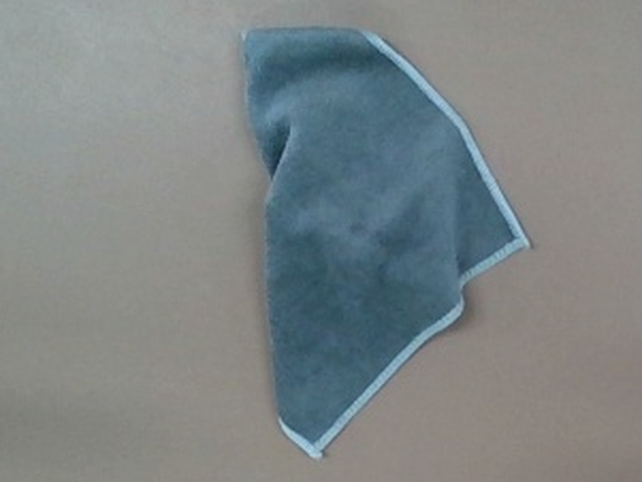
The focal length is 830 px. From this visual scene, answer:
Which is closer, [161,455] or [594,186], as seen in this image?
[594,186]

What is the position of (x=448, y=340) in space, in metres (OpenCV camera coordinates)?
(0.088, 0.068, 0.558)

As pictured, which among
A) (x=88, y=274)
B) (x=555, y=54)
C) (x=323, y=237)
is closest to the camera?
(x=555, y=54)

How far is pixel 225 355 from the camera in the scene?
588mm

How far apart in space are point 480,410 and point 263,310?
0.542 feet

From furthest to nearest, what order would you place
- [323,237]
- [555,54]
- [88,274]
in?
[88,274], [323,237], [555,54]

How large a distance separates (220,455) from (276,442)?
0.041m

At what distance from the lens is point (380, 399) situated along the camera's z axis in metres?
0.571

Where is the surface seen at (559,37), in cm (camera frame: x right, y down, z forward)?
(15.3, -13.1, 52.5)

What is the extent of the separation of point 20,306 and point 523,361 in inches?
13.76

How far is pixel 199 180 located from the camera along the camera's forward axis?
57.7cm

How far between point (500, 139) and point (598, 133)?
0.211 feet

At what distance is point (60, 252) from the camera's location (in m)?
0.600

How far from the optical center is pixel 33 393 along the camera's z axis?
61.6 centimetres

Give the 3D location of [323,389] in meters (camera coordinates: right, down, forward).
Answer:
(0.002, 0.103, 0.577)

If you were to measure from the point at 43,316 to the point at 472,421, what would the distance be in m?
0.306

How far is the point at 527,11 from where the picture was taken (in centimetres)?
52.7

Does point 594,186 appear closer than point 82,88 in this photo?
Yes

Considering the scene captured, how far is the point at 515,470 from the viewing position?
1.835 ft

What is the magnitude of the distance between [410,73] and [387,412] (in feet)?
0.753

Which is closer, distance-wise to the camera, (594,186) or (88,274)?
(594,186)

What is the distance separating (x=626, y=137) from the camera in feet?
1.716

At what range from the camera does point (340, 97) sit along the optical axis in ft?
1.808
